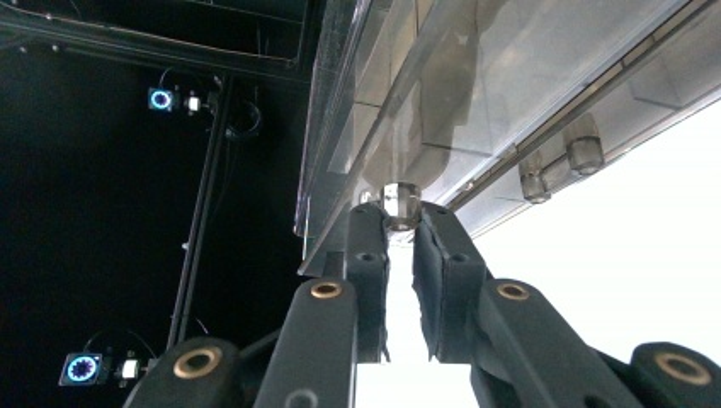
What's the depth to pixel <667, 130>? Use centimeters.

approximately 11.7 cm

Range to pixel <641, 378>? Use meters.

approximately 0.051 m

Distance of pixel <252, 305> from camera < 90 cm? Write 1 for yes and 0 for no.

0

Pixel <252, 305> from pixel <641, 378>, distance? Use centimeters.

approximately 122.8 cm

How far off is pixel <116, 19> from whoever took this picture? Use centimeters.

approximately 135.8 cm

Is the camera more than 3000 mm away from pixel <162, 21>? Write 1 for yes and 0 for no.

0

